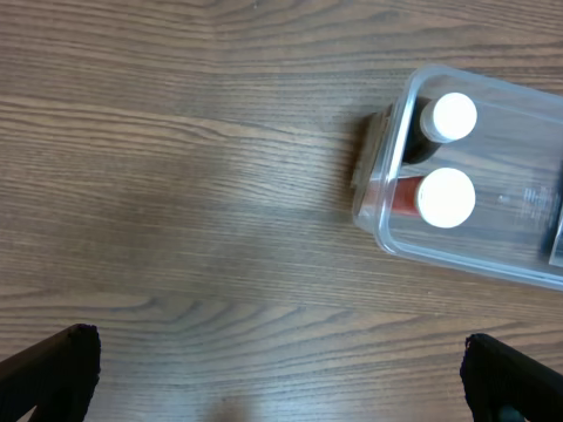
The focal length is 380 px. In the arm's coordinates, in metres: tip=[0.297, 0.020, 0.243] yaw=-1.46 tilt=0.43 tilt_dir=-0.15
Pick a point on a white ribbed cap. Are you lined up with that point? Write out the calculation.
White ribbed cap: at (448, 115)
Spot straight below the gripper: (244, 238)
Offset right in the picture ≈ 0.123 m
Offset up in the picture ≈ 0.090 m
Picture right, in the arm's axes = (cos(yaw), sin(yaw)) = (cos(-1.46), sin(-1.46)) = (0.111, -0.994)
Picture up, in the arm's axes = (-sin(yaw), cos(yaw)) = (0.994, 0.111)
Move = offset right × picture right + offset up × picture up = 0.123 × (0.111, -0.994) + 0.090 × (0.994, 0.111) = (0.103, -0.112) m
Goal = tip + move = (0.297, 0.020) + (0.103, -0.112) = (0.400, -0.092) m
Distance to move = √(0.103² + (-0.112)²) = 0.152 m
Lined up (within 0.02 m)? 0.152 ≥ 0.02, so no
